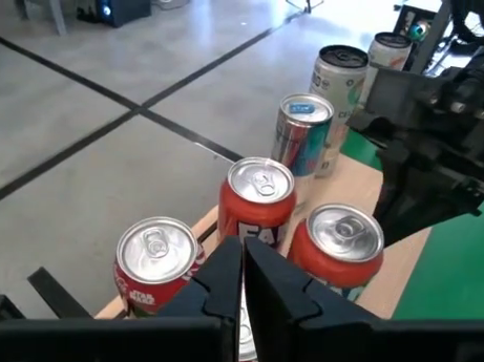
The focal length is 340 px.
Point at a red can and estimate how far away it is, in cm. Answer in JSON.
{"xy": [256, 198], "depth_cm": 26.7}
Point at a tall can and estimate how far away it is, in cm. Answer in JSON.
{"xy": [338, 239], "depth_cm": 18.1}
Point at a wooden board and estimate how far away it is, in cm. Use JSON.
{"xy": [350, 187], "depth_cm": 45.0}
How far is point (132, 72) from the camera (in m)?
2.273
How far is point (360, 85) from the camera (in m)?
0.365
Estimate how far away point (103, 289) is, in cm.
118.8
